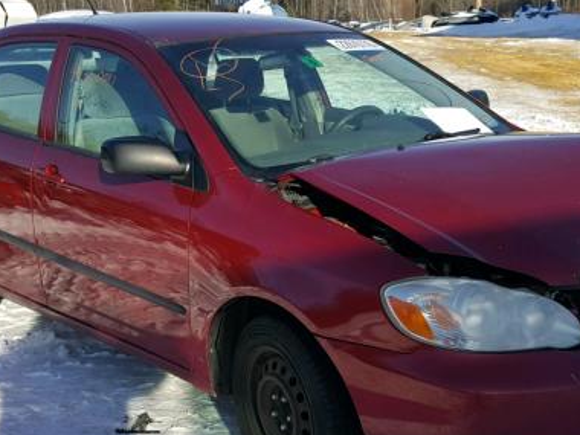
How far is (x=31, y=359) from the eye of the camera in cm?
468

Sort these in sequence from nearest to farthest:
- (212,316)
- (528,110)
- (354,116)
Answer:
(212,316), (354,116), (528,110)

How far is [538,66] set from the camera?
20391 millimetres

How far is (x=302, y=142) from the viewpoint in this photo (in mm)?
3764

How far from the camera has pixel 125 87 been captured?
402 cm

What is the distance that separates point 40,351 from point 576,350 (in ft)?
9.61

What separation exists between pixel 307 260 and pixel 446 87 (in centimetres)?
194

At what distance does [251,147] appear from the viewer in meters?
3.60

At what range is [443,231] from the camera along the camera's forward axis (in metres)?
2.90

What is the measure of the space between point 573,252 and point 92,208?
1989 millimetres

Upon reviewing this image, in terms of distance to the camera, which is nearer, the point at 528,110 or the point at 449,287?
the point at 449,287

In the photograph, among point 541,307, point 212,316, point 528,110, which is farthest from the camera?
point 528,110

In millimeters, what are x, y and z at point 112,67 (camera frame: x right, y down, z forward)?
(-764, -643, 4117)

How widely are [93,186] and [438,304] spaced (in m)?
1.73

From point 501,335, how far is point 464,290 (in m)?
0.17

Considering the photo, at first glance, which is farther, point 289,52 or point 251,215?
point 289,52

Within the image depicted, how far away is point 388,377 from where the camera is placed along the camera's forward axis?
2.79 metres

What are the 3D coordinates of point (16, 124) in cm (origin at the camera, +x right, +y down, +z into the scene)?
(-130, -44, 456)

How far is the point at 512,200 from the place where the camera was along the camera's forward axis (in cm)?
307

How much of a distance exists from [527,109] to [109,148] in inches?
412

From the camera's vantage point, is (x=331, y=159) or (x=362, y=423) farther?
(x=331, y=159)

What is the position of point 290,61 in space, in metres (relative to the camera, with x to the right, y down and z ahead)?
(0.00, -0.70, 4.27)

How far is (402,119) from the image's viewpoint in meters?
4.11
